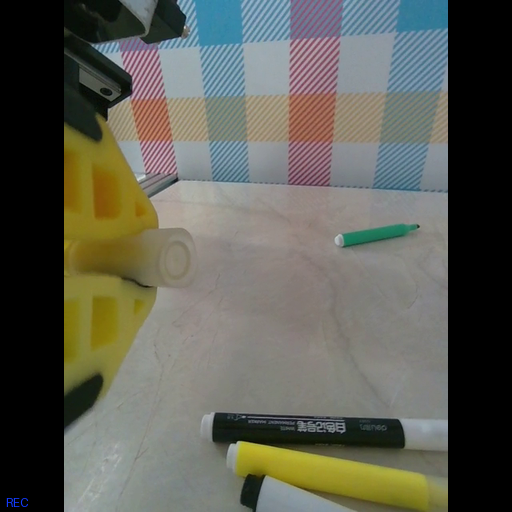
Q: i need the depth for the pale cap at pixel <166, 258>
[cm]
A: 8 cm
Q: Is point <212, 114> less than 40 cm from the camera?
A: No
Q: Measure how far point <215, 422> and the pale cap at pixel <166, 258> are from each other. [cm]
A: 14 cm
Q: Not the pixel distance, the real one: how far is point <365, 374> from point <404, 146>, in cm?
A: 50 cm
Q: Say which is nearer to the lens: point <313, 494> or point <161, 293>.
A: Point <313, 494>
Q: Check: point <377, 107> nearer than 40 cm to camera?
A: No
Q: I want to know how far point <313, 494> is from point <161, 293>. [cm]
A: 22 cm
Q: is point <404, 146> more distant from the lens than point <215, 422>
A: Yes
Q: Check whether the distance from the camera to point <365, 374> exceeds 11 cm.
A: Yes
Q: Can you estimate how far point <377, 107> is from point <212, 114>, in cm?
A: 32 cm
